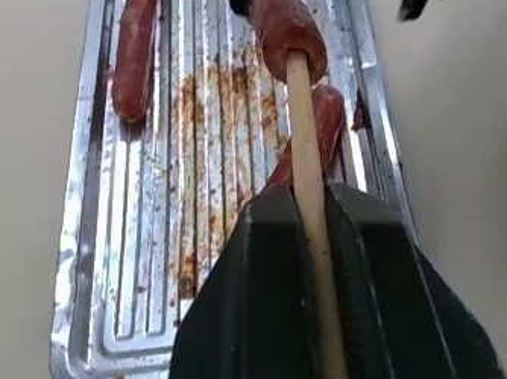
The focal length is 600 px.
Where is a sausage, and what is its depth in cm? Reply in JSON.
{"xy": [286, 28], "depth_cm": 12.7}
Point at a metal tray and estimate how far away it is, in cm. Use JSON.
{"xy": [157, 193], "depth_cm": 25.2}
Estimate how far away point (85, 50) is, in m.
0.31
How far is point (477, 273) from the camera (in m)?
0.20
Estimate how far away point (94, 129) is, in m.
0.28
